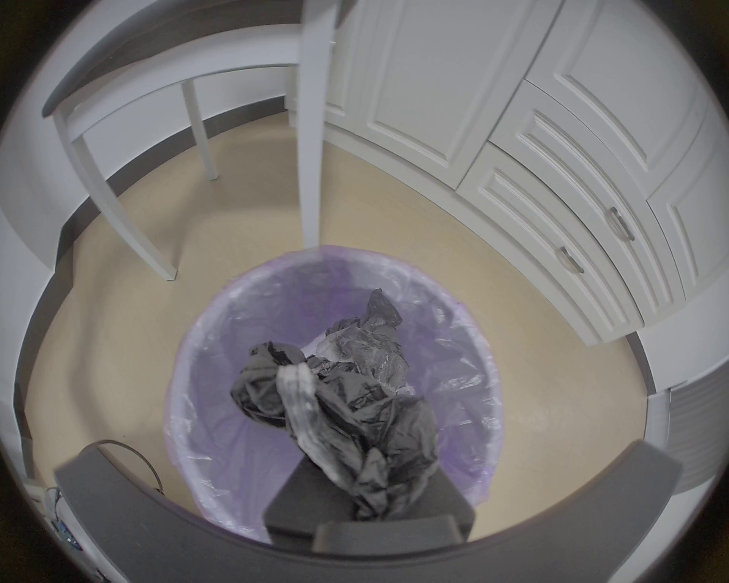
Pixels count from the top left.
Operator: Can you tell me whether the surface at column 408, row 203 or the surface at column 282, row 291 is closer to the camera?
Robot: the surface at column 282, row 291
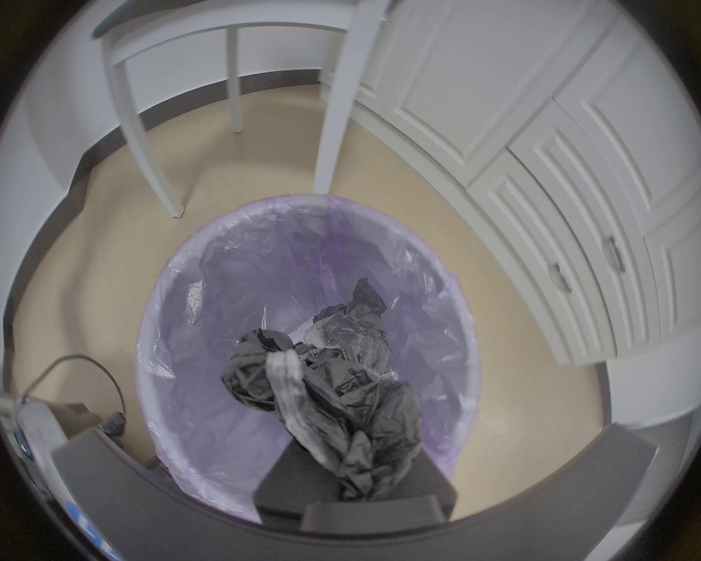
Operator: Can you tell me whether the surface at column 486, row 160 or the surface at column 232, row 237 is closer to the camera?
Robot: the surface at column 232, row 237
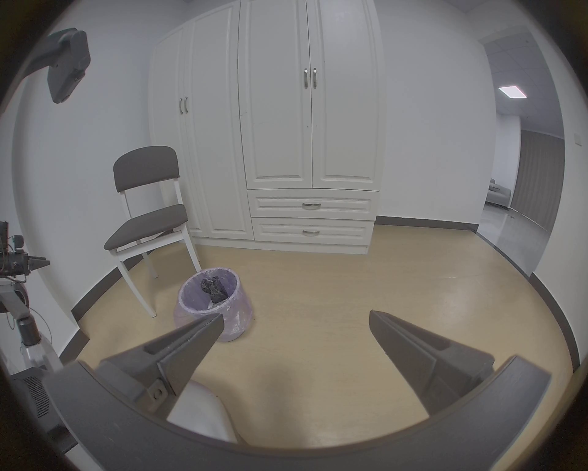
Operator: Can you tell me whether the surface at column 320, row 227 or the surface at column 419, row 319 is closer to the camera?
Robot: the surface at column 419, row 319
